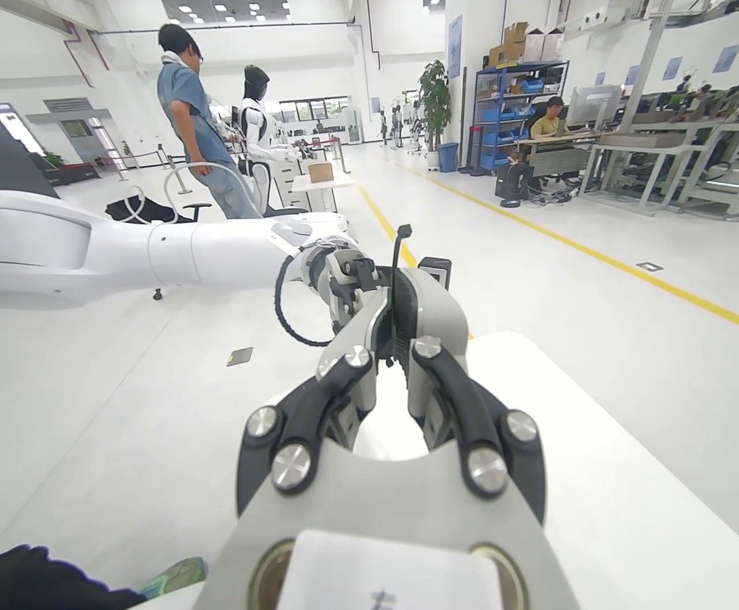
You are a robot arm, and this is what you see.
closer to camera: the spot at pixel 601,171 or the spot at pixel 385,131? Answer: The spot at pixel 601,171.
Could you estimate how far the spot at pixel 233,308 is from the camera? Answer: About 2.00 m.
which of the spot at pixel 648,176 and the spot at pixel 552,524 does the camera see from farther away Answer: The spot at pixel 648,176.
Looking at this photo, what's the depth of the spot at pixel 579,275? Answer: About 1.97 m.
